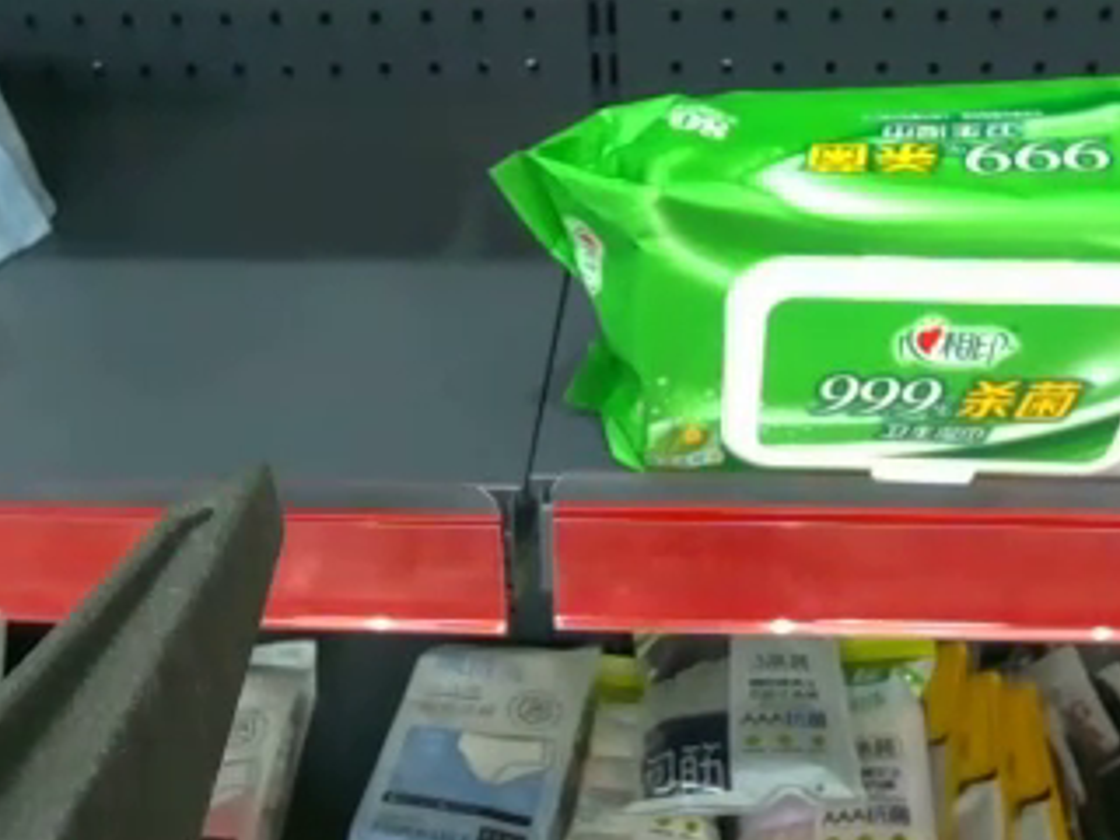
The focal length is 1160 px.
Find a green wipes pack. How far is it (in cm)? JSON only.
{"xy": [964, 264], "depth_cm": 27.4}
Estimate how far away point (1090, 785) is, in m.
0.670
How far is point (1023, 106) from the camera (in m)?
0.300
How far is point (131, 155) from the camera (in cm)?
52.4
